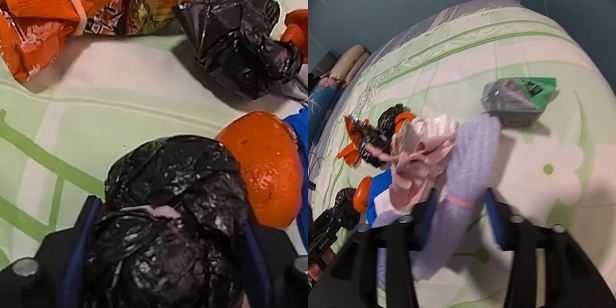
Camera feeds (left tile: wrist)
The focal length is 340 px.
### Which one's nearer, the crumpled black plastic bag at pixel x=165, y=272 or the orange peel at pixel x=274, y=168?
the crumpled black plastic bag

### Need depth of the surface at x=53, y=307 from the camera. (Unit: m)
0.071 m

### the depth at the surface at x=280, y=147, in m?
0.141 m

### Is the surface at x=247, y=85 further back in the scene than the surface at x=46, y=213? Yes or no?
yes

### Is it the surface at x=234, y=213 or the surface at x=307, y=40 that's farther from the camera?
the surface at x=307, y=40

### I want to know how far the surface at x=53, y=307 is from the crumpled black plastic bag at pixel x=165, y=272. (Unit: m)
0.032 m

